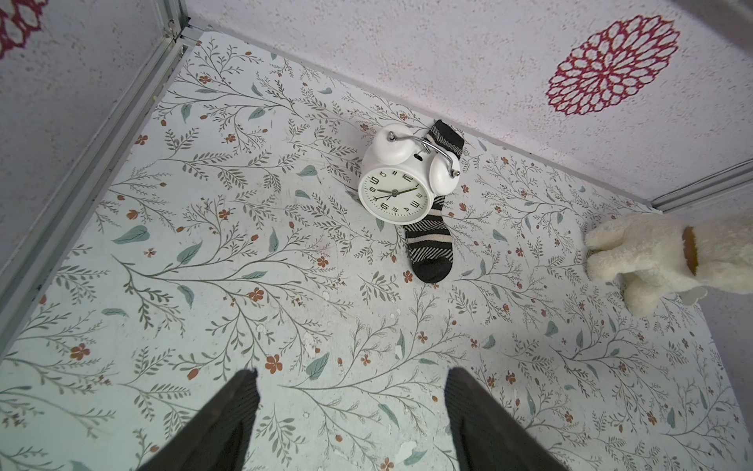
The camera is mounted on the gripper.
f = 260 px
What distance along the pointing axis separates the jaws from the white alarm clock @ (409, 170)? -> about 24.6 centimetres
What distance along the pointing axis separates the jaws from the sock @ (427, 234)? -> about 30.1 centimetres
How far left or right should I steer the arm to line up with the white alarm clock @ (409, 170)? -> right: 6.0 centimetres
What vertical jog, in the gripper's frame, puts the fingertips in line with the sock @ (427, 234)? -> down: 9.7 centimetres
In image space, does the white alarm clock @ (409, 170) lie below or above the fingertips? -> above
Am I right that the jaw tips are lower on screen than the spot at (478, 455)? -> no
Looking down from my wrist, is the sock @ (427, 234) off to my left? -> no
